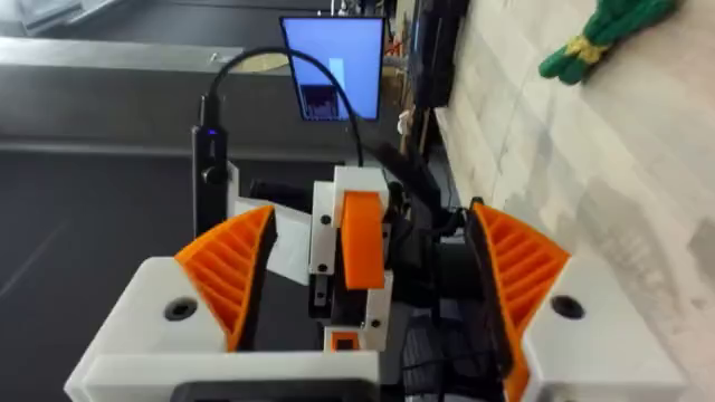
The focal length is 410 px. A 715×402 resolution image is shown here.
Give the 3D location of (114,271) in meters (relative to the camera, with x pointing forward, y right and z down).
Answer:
(2.475, -1.503, 0.469)

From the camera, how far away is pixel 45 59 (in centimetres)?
291.6

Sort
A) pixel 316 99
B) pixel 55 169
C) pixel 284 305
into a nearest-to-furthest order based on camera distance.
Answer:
1. pixel 316 99
2. pixel 284 305
3. pixel 55 169

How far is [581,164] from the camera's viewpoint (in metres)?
0.296

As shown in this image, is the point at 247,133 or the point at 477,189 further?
the point at 247,133

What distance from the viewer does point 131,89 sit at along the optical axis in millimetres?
3010

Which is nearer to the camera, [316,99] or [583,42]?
[583,42]

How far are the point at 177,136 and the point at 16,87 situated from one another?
3.617 feet

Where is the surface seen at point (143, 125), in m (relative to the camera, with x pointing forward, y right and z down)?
(3.155, -1.690, -0.535)

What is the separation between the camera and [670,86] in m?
0.216

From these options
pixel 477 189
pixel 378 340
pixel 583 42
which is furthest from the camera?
pixel 477 189

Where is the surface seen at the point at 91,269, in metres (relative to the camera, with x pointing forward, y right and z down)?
(2.465, -1.639, 0.454)

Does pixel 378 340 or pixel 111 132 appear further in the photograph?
pixel 111 132

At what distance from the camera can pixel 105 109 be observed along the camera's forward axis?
306.3 cm

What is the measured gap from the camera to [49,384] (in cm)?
198.4

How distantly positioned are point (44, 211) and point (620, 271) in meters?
3.392

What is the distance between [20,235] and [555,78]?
326.4cm

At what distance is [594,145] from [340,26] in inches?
51.32

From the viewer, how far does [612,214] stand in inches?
10.18

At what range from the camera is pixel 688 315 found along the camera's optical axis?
19.8 centimetres

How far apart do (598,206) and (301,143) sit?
10.794 feet

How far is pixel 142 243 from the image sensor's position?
2.642 metres

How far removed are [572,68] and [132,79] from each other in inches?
131.43
